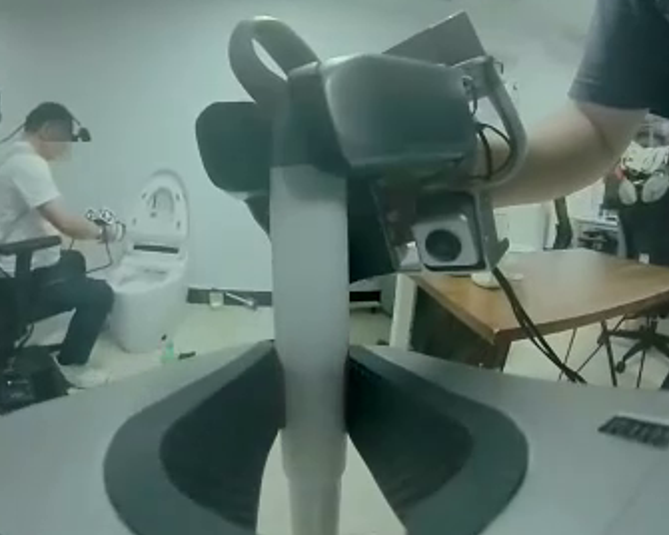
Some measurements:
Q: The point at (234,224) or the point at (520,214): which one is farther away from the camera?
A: The point at (520,214).
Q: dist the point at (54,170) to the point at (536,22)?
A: 4.49 meters.
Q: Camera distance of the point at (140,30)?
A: 1.51 meters.
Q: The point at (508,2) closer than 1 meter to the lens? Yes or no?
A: No.
